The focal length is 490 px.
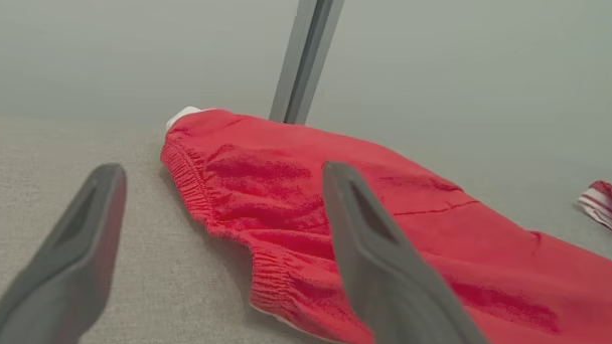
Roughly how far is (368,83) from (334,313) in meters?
0.625

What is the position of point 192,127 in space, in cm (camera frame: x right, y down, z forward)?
(-8.3, -3.3, 35.6)

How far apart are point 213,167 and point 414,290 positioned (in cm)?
25.6

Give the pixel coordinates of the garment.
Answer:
(444, 262)

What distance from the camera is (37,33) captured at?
0.586 m

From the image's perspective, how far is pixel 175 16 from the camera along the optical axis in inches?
25.44

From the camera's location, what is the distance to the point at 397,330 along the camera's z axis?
74 millimetres

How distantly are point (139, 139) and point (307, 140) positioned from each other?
14.4 cm

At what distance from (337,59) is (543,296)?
54.3 cm

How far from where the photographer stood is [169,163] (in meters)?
0.336

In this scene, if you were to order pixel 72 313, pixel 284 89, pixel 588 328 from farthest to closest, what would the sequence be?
1. pixel 284 89
2. pixel 588 328
3. pixel 72 313

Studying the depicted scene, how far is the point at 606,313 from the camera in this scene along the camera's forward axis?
0.325 m

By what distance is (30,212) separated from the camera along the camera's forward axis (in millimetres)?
278

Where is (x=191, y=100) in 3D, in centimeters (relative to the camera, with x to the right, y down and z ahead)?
(-17.0, -10.7, 71.9)

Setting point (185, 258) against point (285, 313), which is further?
point (185, 258)

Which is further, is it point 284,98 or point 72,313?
point 284,98

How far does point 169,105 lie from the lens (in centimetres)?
70.8

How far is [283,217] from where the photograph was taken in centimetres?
30.2
